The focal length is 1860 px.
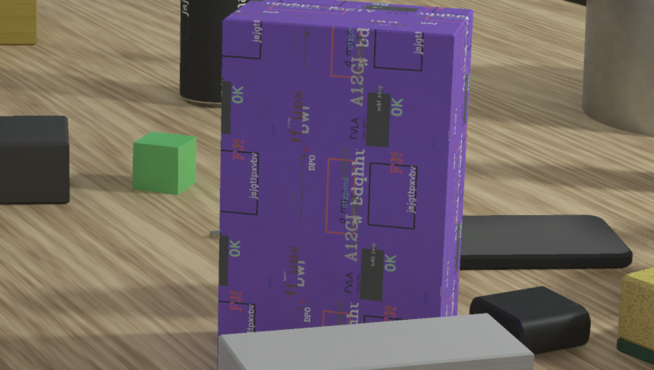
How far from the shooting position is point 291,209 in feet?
2.622

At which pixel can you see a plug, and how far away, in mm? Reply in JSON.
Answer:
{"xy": [537, 317], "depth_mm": 859}

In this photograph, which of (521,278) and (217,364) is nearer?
(217,364)

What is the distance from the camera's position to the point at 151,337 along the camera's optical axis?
2.862ft

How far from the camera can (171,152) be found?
1.095 metres

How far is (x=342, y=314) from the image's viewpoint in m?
0.807

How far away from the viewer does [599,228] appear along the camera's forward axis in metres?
1.034

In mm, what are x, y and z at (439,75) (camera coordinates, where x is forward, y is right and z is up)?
(770, 47, 45)

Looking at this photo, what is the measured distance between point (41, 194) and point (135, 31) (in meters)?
0.511

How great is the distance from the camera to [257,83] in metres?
0.787

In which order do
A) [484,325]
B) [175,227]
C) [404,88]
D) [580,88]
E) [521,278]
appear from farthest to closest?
[580,88] → [175,227] → [521,278] → [404,88] → [484,325]

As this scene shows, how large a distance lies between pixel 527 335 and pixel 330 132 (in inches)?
5.70

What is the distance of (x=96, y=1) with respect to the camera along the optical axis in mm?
1689

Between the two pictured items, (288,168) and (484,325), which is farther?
(288,168)

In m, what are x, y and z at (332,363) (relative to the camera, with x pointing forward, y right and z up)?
(0.683, 0.002, -0.066)

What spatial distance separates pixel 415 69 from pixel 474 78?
2.183ft

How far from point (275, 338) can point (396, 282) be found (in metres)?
0.106

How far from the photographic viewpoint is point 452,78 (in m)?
0.770
